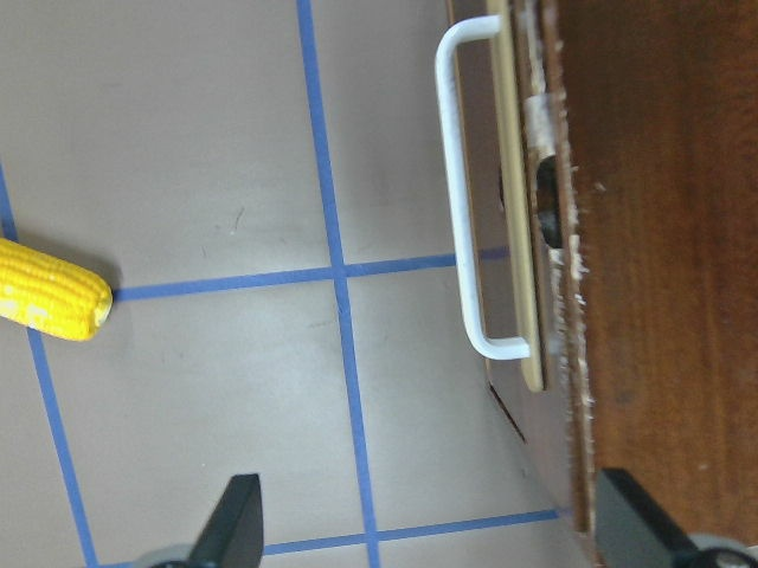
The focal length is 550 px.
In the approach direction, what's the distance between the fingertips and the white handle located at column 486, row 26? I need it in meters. Still 0.108 meters.
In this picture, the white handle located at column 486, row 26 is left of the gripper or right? Looks like right.
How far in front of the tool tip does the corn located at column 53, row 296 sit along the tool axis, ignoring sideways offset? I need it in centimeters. Still 22.3 centimeters.
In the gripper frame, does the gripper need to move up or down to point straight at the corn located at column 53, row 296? You'd move up.
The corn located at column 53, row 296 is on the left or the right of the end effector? I'd say left.
